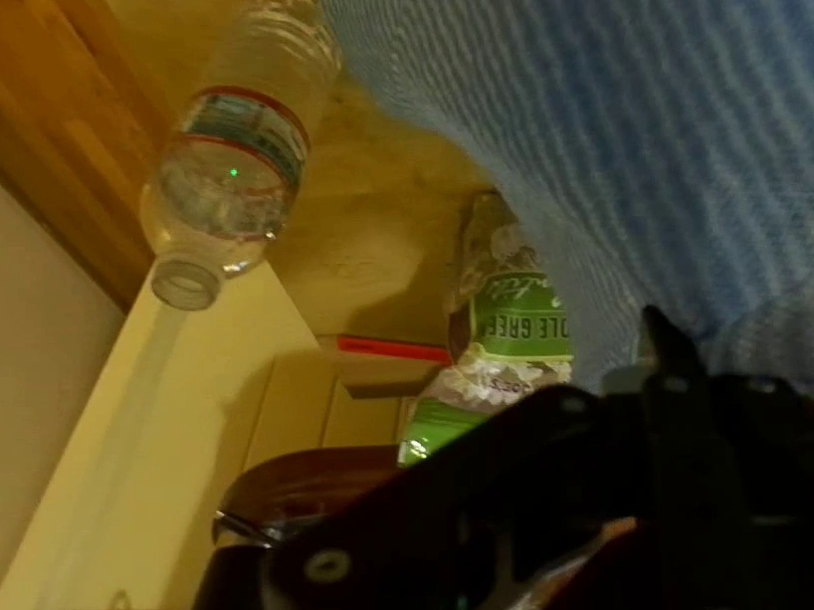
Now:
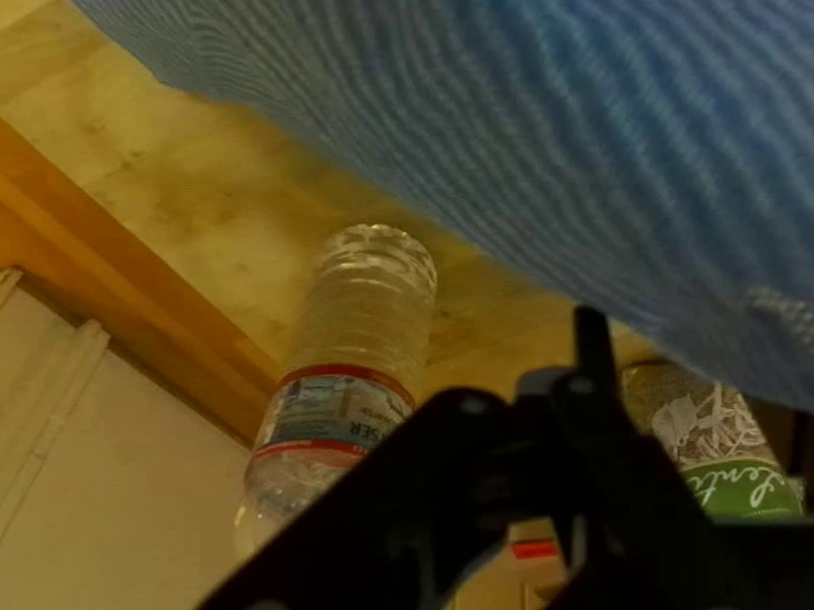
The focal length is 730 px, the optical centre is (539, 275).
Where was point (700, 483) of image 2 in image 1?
[517, 281]
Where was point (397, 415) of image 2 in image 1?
[296, 149]
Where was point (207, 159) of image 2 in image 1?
out of view
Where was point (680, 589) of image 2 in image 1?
on the gripper
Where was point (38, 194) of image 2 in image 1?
out of view
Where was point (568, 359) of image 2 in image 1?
[434, 172]
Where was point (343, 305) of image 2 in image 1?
[262, 50]
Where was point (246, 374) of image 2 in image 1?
[70, 160]
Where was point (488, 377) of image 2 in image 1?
[360, 170]
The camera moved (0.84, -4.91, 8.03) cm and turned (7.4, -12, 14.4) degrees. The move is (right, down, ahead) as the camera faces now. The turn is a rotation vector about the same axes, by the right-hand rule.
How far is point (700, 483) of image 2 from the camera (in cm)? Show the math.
Match in image 1: (517, 281)
Lens distortion: small
Without the rotation = (517, 281) rotated by (-7.4, 12, -14.4) degrees = (685, 362)
Parallax in y = 362 - 483 = -121 px
Pixels from centre = 362 - 275 = 87 px
Depth = (focal length * move down - pixels from centre * move ahead) / parallax = (730 * (-4.91) - 87 * 8.03) / (-121) = (-3584.3 - 698.61) / (-121) = -4282.91 / (-121) = 35.4 cm
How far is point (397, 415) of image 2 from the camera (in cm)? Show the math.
Match in image 1: (296, 149)
Lens distortion: small
Without the rotation = (296, 149) rotated by (-7.4, 12, -14.4) degrees = (447, 290)
Parallax in y = 290 - 415 = -125 px
Pixels from centre = 290 - 275 = 15 px
Depth = (focal length * move down - pixels from centre * move ahead) / parallax = (730 * (-4.91) - 15 * 8.03) / (-125) = (-3584.3 - 120.45) / (-125) = -3704.75 / (-125) = 29.6 cm
